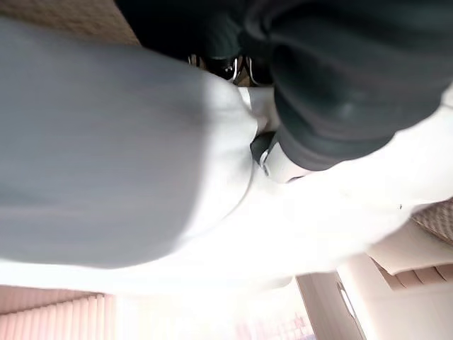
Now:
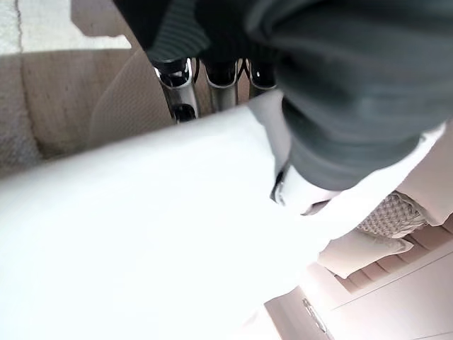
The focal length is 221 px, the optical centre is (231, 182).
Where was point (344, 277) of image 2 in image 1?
[391, 272]
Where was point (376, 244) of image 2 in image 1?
[442, 248]
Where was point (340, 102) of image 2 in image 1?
on the gripper
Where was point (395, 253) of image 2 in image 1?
out of view
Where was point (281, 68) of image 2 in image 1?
on the gripper
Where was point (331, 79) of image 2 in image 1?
on the gripper
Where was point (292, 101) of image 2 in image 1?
on the gripper
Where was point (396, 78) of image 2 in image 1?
on the gripper
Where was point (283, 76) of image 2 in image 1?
on the gripper
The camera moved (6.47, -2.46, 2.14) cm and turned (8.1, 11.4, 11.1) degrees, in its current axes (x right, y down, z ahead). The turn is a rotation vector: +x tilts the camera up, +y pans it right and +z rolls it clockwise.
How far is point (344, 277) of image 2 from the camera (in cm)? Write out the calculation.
Same point in image 1: (391, 272)
Lens distortion: small
Without the rotation = (391, 272) rotated by (-8.1, -11.4, -11.1) degrees = (354, 270)
Disparity in x = 354 - 344 = 10 px
Pixels from centre = 354 - 231 = 123 px
Depth = (focal length · move right - pixels from centre · move ahead) / disparity = (221 · 6.47 - 123 · 2.14) / 10 = (1429.87 - 263.22) / 10 = 1166.65 / 10 = 116.7 cm
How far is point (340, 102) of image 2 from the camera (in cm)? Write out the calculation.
Same point in image 1: it moves with the camera, so can't triangulate
Depth ≈ 7.3 cm
